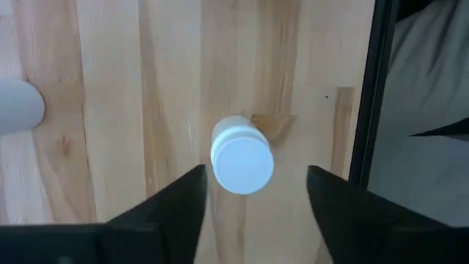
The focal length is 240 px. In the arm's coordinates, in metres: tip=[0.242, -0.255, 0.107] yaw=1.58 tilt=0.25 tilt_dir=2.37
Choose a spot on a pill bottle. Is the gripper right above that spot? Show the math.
Pill bottle: at (242, 155)
Where the gripper would land: (246, 159)
Error right in the picture: about -0.002 m
Error up in the picture: about 0.003 m
Picture right, in the arm's axes = (cos(yaw), sin(yaw)) = (cos(1.58), sin(1.58)) = (-0.009, 1.000)
Picture up, in the arm's axes = (-sin(yaw), cos(yaw)) = (-1.000, -0.009)
Move = error right * picture right + error up * picture up = -0.002 * (-0.009, 1.000) + 0.003 * (-1.000, -0.009) = (-0.003, -0.002) m
Target = tip + move = (0.242, -0.255) + (-0.003, -0.002) = (0.239, -0.257) m
Length of the move = sqrt((-0.003)^2 + (-0.002)^2) = 0.004 m
Lined up (within 0.02 m)? 0.004 < 0.02, so yes
